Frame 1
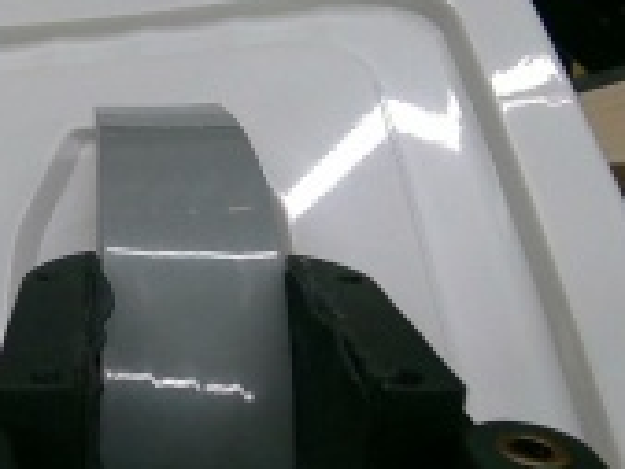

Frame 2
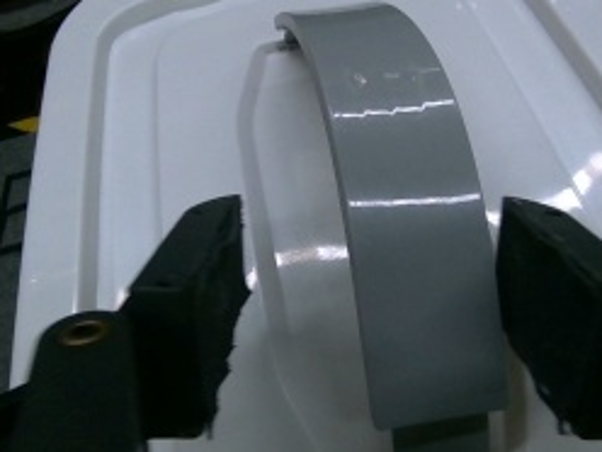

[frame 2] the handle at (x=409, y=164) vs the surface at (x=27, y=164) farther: the surface at (x=27, y=164)
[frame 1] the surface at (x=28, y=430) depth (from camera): 7 centimeters
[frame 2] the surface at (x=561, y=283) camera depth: 8 centimeters
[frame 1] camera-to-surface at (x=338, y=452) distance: 8 centimeters
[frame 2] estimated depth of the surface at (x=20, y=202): 117 centimeters
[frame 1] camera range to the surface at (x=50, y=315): 8 centimeters
